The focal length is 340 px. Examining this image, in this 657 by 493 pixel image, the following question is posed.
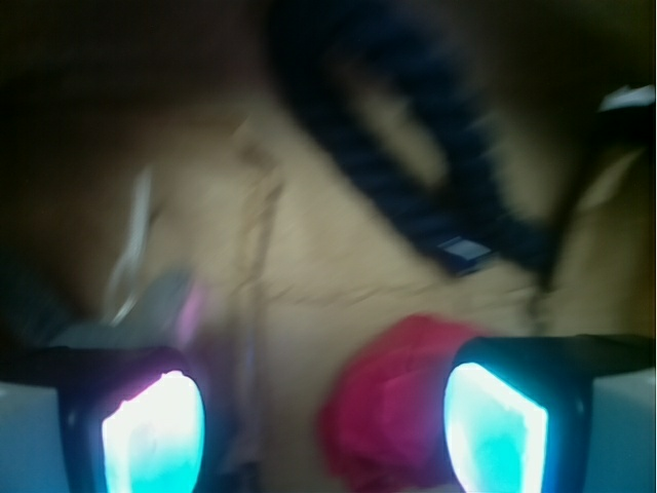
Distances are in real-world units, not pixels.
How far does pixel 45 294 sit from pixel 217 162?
0.228 ft

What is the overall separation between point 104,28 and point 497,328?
0.548 ft

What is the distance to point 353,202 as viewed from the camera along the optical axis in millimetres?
123

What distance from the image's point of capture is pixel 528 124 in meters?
0.129

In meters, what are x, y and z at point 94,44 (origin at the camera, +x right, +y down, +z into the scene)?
(-0.069, -0.066, 0.100)

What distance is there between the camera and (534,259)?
0.392ft

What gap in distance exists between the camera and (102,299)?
0.105 metres

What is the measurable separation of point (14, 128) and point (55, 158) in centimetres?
1.7

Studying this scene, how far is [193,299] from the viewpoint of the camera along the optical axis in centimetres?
11.0

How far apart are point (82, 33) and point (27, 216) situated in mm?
61

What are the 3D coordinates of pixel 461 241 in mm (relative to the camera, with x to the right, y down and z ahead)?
(52, -3, 116)

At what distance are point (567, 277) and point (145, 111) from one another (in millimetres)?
164

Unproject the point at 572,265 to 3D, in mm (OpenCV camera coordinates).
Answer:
(98, 5, 122)

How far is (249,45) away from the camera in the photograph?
109mm

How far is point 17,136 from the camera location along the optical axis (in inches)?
4.00

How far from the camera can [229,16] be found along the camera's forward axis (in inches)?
4.13

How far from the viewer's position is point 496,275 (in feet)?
0.403
